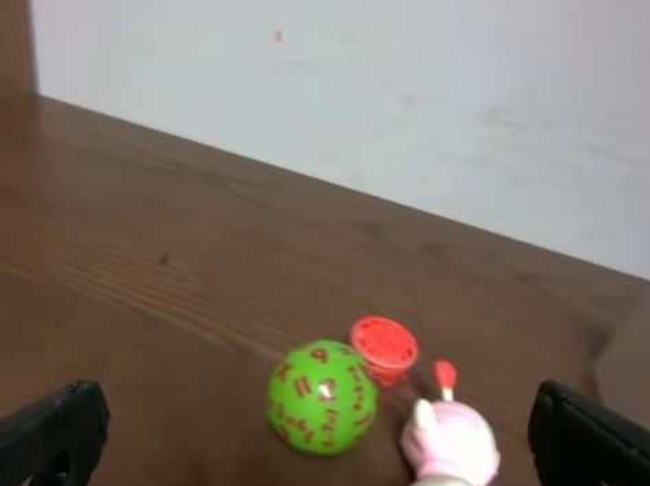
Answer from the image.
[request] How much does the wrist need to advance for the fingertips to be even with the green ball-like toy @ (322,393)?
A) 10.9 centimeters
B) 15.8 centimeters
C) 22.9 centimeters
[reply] A
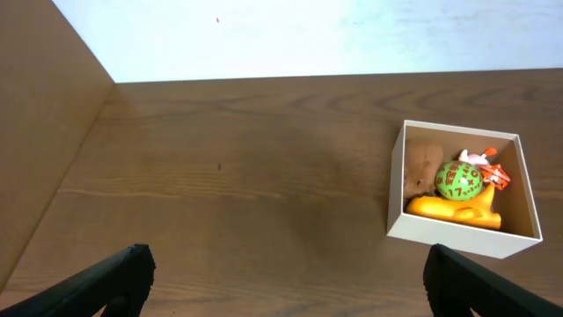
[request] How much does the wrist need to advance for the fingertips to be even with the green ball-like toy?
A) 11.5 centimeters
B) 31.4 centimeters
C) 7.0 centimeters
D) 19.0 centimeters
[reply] B
